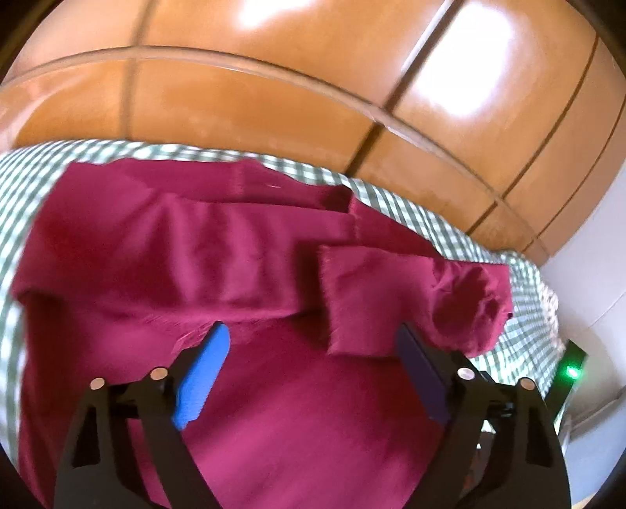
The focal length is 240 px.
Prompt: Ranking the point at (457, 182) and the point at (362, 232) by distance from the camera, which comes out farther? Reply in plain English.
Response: It's the point at (457, 182).

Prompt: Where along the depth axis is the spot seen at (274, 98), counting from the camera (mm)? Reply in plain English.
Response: The depth is 280 mm.

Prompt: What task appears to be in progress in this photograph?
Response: Folding or arranging a maroon cloth item

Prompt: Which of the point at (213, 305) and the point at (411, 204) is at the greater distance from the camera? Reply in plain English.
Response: It's the point at (411, 204).

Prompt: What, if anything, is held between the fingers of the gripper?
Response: Nothing; the fingers are open

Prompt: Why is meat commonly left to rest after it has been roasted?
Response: Resting helps the meat retain more of its juices when it is carved.

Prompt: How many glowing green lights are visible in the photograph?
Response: There is one glowing green light.

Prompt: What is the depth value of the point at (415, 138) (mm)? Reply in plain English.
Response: Roughly 346 mm from the viewpoint.

